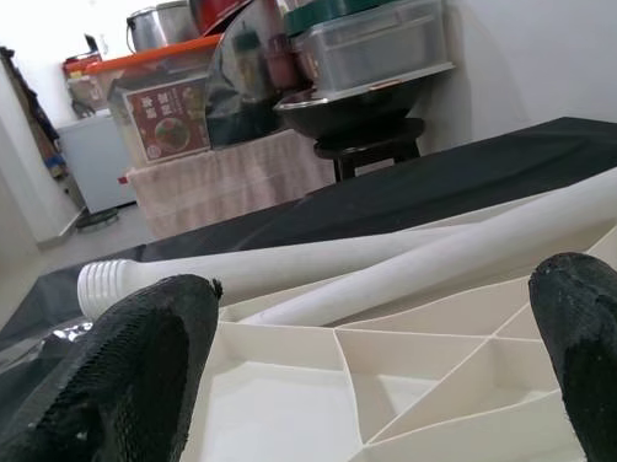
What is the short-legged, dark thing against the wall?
A stool.
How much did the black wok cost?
Can't tell from the photo.
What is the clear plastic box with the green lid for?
Storing things.
Now determine: the ribbed underside at pixel column 345, row 396 or the spot at column 23, row 316, which is farther from the camera?
The spot at column 23, row 316
